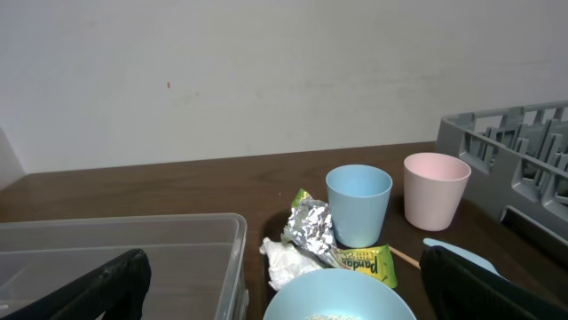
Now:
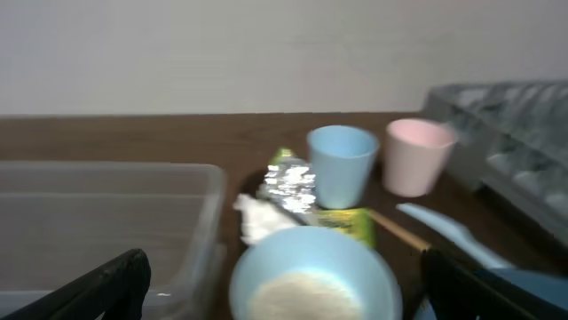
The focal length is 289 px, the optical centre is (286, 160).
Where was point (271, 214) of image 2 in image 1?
[295, 257]
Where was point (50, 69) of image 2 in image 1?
[89, 130]
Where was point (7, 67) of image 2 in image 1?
[54, 131]
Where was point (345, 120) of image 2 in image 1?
[361, 154]
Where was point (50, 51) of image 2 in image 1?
[89, 114]
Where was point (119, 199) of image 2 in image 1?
[151, 250]
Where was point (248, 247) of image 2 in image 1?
[276, 292]
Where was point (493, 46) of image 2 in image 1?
[503, 72]
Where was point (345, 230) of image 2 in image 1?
[368, 269]
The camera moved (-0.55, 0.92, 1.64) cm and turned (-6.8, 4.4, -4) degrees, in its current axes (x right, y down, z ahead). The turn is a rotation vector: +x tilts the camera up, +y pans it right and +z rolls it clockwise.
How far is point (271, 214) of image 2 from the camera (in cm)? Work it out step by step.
Match in image 1: (295, 257)
Lens distortion: small
Corrected for the turn = (295, 257) rotated by (6.8, -4.4, 4) degrees = (267, 220)
Disparity in y = 220 - 214 = 6 px, too small to triangulate
Estimated depth ≈ 30.5 cm
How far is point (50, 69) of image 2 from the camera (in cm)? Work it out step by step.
Match in image 1: (89, 130)
Lens distortion: small
Corrected for the turn = (89, 130) rotated by (6.8, -4.4, 4) degrees = (53, 76)
Disparity in y = 76 - 69 = 7 px, too small to triangulate
Estimated depth ≈ 53.9 cm
